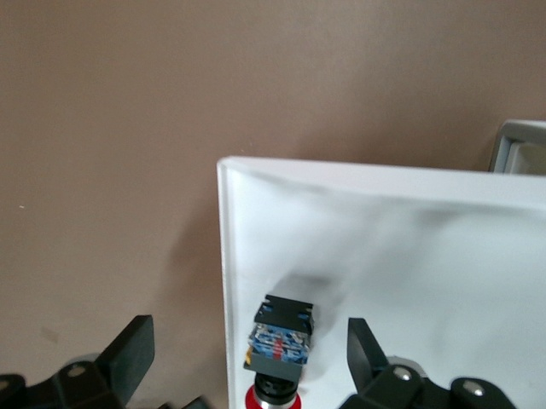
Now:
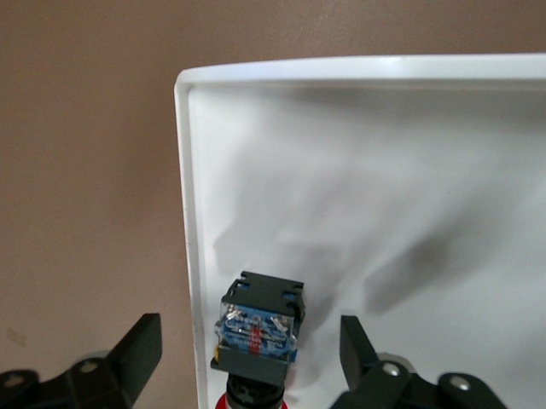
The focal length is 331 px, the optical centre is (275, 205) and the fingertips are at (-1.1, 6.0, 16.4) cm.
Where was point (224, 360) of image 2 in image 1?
[255, 363]
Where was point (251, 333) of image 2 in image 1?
[275, 344]
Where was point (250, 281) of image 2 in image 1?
[273, 304]
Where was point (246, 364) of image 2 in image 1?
[271, 366]
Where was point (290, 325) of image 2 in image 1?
[304, 339]
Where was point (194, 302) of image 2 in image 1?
[227, 318]
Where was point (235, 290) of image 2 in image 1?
[263, 311]
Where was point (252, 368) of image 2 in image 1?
[275, 369]
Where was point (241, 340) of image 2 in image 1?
[267, 349]
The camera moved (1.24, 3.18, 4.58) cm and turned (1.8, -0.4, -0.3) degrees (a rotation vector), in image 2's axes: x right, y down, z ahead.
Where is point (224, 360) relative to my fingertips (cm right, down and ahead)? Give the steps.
Same point in image 1: (255, 363)
Lens distortion: small
Corrected for the turn = (255, 363) rotated by (-1.8, 0.4, 0.3) degrees = (256, 376)
Parallax in x = 256 - 224 = 32 px
Pixels from centre = 256 - 275 = -19 px
Depth = (focal length * move right - pixels from centre * move ahead) / parallax = (331 * 1.24 - (-19) * 4.58) / 32 = (410.44 - (-87.02)) / 32 = 497.46 / 32 = 15.5 cm
Right of the camera = (x - centre x) * depth / focal length = (224 - 275) * 15.5 / 331 = -2.4 cm
Down from the camera = (y - centre y) * depth / focal length = (360 - 205) * 15.5 / 331 = 7.3 cm
From the fingertips = (right, down, depth) - fingertips = (-2.4, 7.3, 15.5) - (-1.1, 6.0, 16.4) = (-1.3, 1.3, -0.9) cm
Between the fingers? maybe
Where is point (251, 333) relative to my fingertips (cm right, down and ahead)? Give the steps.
Same point in image 1: (275, 344)
Lens distortion: small
Corrected for the turn = (275, 344) rotated by (-1.8, 0.4, 0.3) degrees = (277, 356)
Parallax in x = 277 - 251 = 26 px
Pixels from centre = 277 - 275 = 2 px
Depth = (focal length * move right - pixels from centre * move ahead) / parallax = (331 * 1.24 - 2 * 4.58) / 26 = (410.44 - 9.16) / 26 = 401.28 / 26 = 15.4 cm
Right of the camera = (x - centre x) * depth / focal length = (251 - 275) * 15.4 / 331 = -1.1 cm
Down from the camera = (y - centre y) * depth / focal length = (333 - 205) * 15.4 / 331 = 6.0 cm
From the fingertips = (right, down, depth) - fingertips = (-1.1, 6.0, 15.4) - (-1.1, 6.0, 16.4) = (0.0, 0.0, -1.0) cm
Between the fingers? yes
